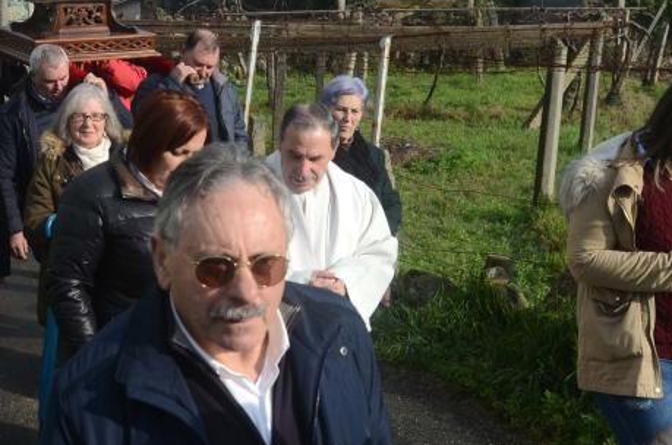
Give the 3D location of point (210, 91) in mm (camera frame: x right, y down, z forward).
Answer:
(-795, -827, 6610)

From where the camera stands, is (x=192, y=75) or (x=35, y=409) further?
(x=192, y=75)

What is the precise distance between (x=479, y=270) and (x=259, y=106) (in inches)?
424

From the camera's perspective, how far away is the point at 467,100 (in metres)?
18.6

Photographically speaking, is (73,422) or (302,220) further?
(302,220)

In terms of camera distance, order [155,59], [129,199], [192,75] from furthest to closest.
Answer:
[155,59] > [192,75] > [129,199]

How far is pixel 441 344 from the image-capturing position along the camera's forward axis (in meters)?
6.00

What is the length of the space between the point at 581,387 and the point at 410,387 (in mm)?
2158

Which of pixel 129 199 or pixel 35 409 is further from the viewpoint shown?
pixel 35 409

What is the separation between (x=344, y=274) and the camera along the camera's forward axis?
3.70 meters

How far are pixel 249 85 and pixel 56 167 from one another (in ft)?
16.1

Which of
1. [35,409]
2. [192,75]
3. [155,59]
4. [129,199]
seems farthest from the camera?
[155,59]

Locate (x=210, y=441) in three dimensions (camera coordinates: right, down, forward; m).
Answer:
(-0.23, 0.41, 1.96)

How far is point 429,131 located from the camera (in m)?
15.2

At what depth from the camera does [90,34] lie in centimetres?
795

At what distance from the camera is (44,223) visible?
4372mm

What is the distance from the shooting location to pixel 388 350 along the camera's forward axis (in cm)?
601

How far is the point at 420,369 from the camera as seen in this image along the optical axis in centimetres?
590

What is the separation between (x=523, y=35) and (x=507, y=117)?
25.0 ft

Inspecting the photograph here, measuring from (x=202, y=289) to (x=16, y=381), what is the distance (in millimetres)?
3873

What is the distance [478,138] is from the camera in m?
14.3

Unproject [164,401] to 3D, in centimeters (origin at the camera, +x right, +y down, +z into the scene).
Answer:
(-31, 33, 191)

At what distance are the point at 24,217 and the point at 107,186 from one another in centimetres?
141
